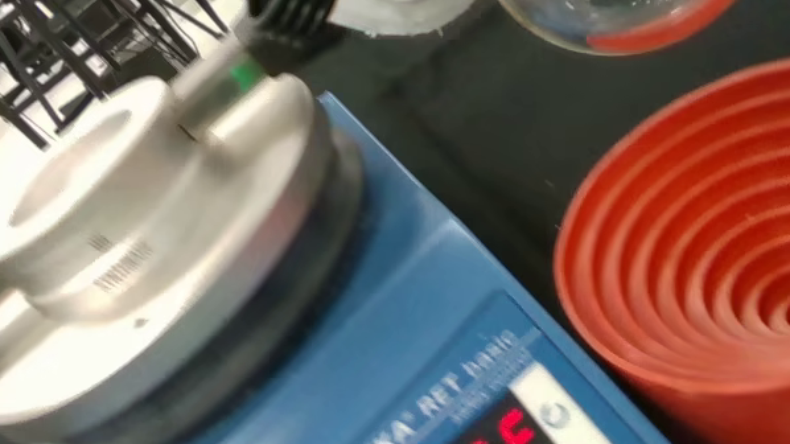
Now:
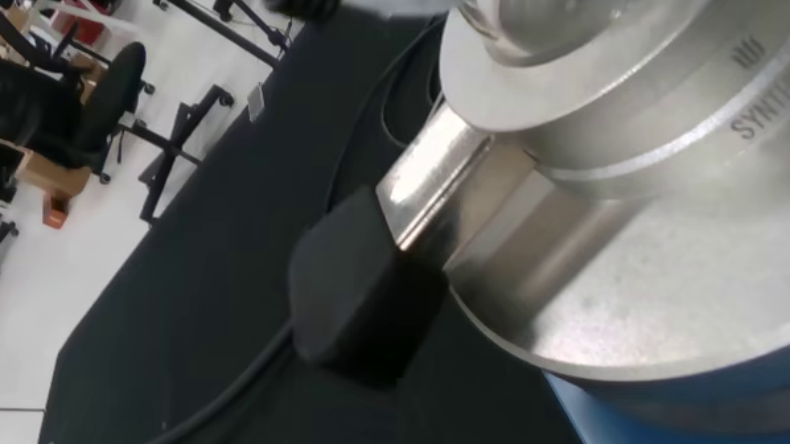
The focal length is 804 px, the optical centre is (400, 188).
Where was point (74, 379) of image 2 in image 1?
out of view
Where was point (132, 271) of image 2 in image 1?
out of view
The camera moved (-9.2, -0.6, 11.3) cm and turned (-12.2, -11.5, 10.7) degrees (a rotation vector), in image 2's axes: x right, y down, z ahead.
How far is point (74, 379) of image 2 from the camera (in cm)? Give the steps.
In image 1: out of view, so can't triangulate
Depth by eye ≈ 65.1 cm
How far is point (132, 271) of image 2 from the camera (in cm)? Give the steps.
In image 1: out of view, so can't triangulate
Depth by eye ≈ 67.6 cm
